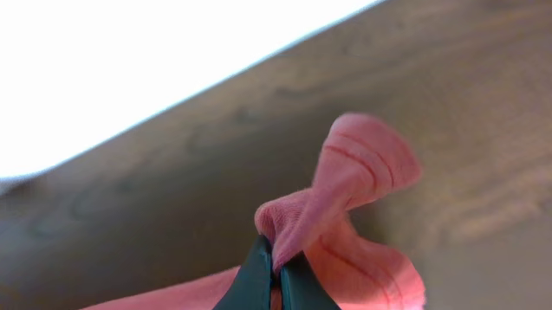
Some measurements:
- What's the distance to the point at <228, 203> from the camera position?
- 40.5 cm.
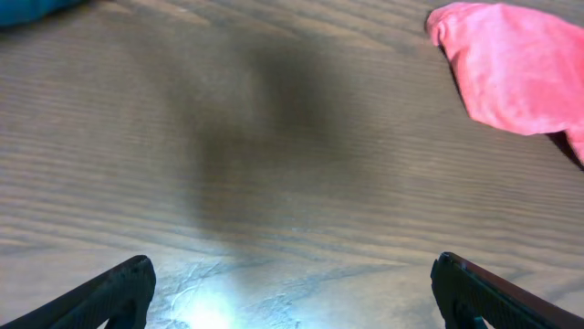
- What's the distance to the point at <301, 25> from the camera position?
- 25.2 cm.
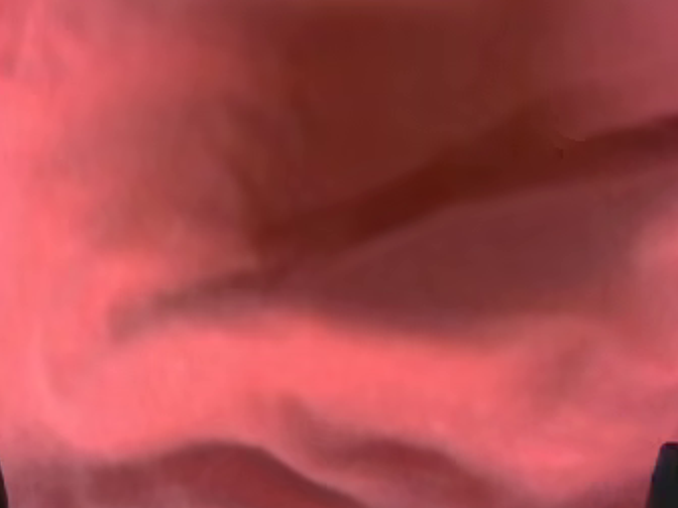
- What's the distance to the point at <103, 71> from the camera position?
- 19.3 cm.
